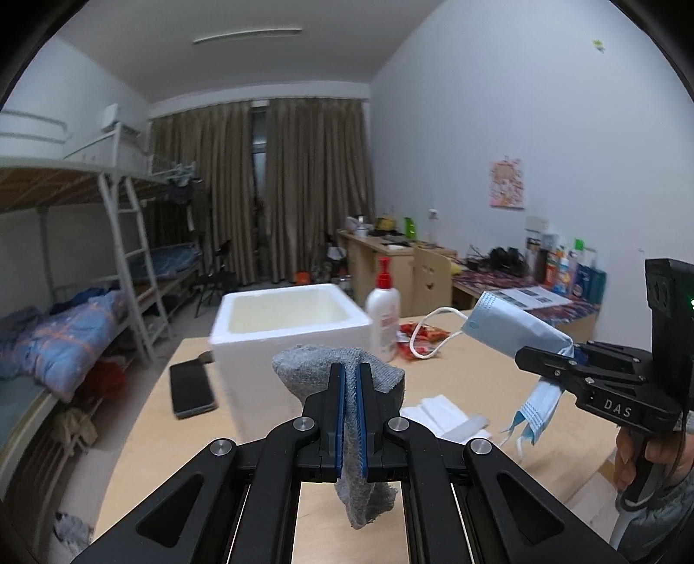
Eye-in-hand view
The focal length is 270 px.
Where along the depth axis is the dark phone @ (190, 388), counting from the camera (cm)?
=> Depth: 38.1 centimetres.
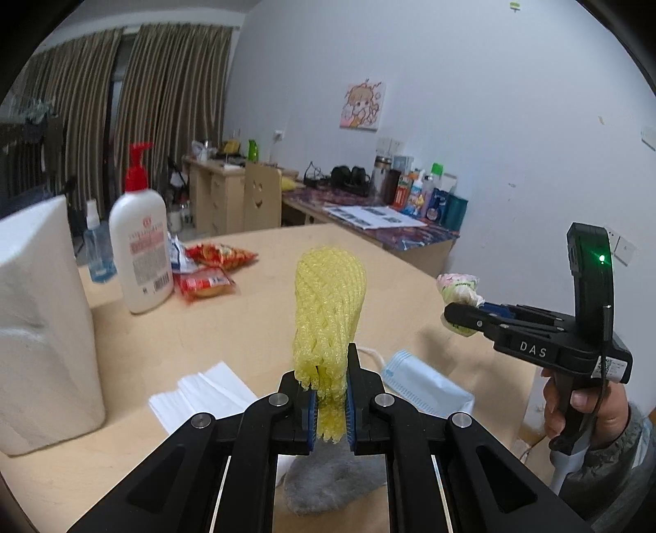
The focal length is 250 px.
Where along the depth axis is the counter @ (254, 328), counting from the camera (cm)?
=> Depth: 27.4 centimetres.
